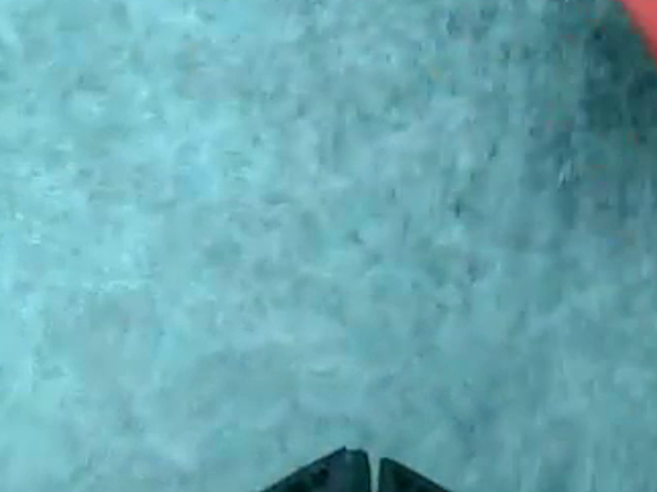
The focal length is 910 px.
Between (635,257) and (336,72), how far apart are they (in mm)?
66

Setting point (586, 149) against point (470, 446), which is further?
point (470, 446)

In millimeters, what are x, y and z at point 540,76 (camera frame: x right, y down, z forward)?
(38, -30, 163)

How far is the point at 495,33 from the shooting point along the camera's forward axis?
16.2 cm

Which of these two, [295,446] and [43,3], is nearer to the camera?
[43,3]

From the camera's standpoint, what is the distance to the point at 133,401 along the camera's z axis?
0.194m

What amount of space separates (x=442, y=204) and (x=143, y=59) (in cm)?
5.9

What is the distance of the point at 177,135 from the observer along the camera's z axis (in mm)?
175

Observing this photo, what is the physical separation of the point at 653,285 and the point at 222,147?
8.6 cm

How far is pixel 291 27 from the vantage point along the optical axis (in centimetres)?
16.6

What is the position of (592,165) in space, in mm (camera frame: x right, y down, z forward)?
(49, -15, 167)

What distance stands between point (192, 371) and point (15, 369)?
36mm

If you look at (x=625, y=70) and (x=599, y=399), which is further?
(x=599, y=399)

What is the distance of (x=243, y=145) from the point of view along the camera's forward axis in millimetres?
174

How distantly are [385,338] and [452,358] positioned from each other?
0.047 ft

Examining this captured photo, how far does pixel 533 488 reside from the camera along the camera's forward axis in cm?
19.0

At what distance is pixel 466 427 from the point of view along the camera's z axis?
0.187 metres

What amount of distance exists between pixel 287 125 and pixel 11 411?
86 millimetres

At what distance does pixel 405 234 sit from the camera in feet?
0.576

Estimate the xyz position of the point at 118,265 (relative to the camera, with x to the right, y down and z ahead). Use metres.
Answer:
(-0.040, 0.004, 0.184)

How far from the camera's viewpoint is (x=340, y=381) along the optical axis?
7.37 inches
